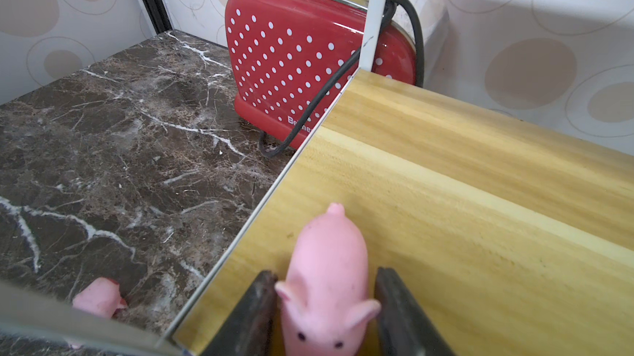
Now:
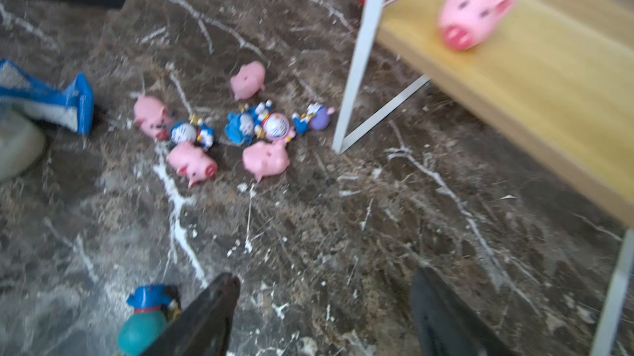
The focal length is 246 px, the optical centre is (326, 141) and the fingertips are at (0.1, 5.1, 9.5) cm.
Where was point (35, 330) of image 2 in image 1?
out of view
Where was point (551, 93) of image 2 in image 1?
out of view
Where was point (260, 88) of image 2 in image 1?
[116, 309]
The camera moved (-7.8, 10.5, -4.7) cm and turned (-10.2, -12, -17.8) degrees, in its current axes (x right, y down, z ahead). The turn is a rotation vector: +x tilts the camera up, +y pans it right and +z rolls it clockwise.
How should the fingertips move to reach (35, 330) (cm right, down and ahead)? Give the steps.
In image 1: out of view, so can't triangulate
Depth ≈ 18.9 cm
Right of the camera ≈ -22.4 cm
Down from the camera ≈ 13.6 cm
Offset = (right, down, depth) - fingertips = (-22.4, 13.6, 18.9) - (0.1, 5.1, 9.5) = (-22.5, 8.5, 9.4) cm
Would closing now pinch that exact spot? no
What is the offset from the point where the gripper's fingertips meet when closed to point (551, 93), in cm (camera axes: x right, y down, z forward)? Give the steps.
In image 1: out of view, so can't triangulate
Depth ≈ 13.3 cm
Right of the camera = (x - centre x) * depth / focal length = (551 - 326) * 13.3 / 246 = 12.2 cm
Down from the camera = (y - centre y) * depth / focal length = (93 - 141) * 13.3 / 246 = -2.6 cm
Offset = (right, down, depth) - fingertips = (12.2, -2.6, 13.3) - (0.1, 5.1, 9.5) = (12.1, -7.7, 3.8) cm
Would closing now pinch that exact spot? no
